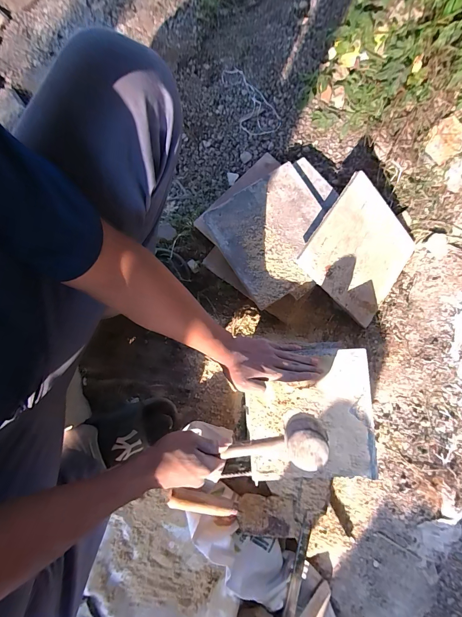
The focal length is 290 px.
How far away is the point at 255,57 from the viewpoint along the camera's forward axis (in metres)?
0.747

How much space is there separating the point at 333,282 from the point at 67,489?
57.6 cm

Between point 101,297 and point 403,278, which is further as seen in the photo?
point 403,278

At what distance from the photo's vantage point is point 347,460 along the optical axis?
21.01 inches

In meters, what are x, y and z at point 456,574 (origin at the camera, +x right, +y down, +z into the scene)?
(0.483, 0.569, 0.628)

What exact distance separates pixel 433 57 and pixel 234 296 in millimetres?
764

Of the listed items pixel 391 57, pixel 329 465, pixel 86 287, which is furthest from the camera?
pixel 391 57

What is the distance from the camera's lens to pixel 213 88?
755 millimetres

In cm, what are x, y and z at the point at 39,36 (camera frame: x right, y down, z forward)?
(-48.9, -69.1, 74.7)

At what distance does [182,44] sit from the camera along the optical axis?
0.742m

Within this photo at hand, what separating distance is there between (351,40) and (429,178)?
0.393 metres

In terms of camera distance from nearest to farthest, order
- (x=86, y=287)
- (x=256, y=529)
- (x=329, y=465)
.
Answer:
(x=86, y=287) < (x=329, y=465) < (x=256, y=529)

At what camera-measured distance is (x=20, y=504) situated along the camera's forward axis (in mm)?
333

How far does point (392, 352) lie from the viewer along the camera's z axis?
0.698 meters

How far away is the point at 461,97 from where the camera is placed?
0.721 m

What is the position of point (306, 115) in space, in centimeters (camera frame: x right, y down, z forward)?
(19.2, -48.8, 74.2)

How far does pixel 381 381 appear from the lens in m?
0.687

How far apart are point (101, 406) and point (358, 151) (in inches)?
34.67

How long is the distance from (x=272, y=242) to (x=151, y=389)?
0.429 m

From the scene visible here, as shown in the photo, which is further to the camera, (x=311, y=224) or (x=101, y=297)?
(x=311, y=224)

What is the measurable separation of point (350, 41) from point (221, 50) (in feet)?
1.051

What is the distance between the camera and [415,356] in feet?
2.288
